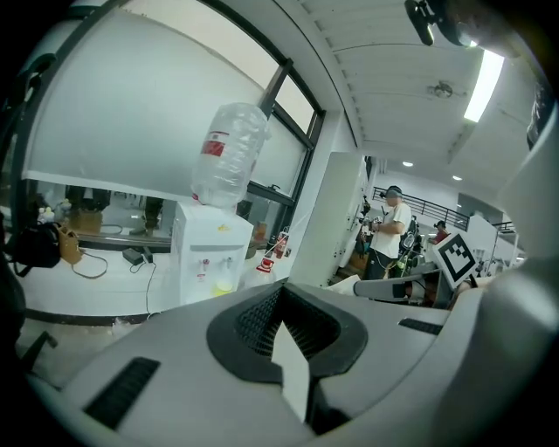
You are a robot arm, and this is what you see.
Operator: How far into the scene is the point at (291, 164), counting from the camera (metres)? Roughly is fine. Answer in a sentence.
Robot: The distance between the lens and the point at (291, 164) is 1.6 metres.
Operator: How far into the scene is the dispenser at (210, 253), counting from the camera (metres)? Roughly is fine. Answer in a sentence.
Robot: The distance between the lens and the dispenser at (210, 253) is 0.5 metres.
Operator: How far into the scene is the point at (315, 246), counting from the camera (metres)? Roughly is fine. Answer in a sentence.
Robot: The distance between the lens and the point at (315, 246) is 1.6 metres.
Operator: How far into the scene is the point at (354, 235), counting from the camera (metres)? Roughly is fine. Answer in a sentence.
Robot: The distance between the lens and the point at (354, 235) is 2.1 metres.
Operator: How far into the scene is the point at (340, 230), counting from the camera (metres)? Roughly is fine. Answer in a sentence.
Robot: The distance between the lens and the point at (340, 230) is 1.4 metres.
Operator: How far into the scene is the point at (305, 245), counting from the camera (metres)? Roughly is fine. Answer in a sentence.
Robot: The distance between the lens and the point at (305, 245) is 1.6 metres.
